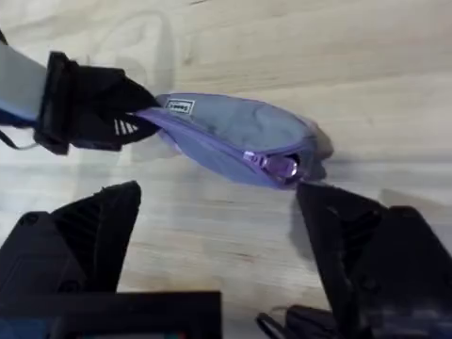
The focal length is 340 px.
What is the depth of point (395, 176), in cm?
34.0
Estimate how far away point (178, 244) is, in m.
0.458
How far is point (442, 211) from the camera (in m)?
0.319
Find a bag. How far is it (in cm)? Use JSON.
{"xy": [246, 139], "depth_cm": 34.7}
